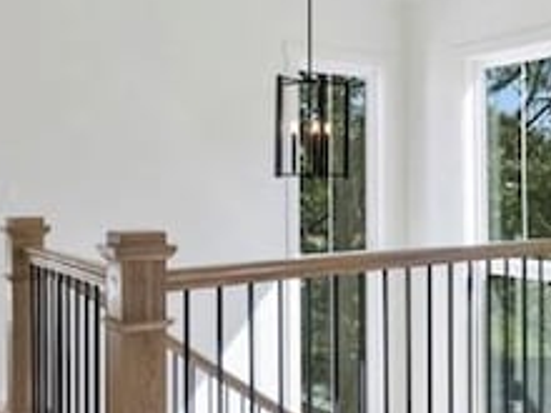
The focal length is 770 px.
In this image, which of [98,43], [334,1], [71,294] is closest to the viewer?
[71,294]

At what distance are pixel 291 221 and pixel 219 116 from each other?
34.7 inches

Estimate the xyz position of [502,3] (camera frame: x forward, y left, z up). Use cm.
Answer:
(495, -152, 136)

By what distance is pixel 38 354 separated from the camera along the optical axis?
306 cm

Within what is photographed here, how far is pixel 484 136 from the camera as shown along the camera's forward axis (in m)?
5.28

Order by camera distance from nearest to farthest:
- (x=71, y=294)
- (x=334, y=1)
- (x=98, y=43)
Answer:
(x=71, y=294) < (x=98, y=43) < (x=334, y=1)

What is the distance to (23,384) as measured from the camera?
317 centimetres

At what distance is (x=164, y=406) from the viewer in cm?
210

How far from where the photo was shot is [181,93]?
16.3 ft

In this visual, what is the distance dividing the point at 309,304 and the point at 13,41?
97.6 inches

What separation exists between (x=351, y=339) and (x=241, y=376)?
112 centimetres

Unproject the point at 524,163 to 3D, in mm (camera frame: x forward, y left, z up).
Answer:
(4995, -1685, 287)

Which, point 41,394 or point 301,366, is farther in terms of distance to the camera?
point 301,366

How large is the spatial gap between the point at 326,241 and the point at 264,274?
345cm

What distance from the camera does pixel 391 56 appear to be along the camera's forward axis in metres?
5.81

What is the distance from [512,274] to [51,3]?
320 cm

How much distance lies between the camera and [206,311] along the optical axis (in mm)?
5067

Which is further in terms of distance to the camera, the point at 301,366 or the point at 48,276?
the point at 301,366

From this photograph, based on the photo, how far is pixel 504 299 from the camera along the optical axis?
16.0 feet

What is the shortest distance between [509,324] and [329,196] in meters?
1.63

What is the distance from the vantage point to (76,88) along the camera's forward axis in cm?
464

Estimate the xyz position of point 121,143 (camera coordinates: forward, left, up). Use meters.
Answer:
(4.80, 0.88, 0.38)

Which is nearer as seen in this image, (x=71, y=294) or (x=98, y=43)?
(x=71, y=294)
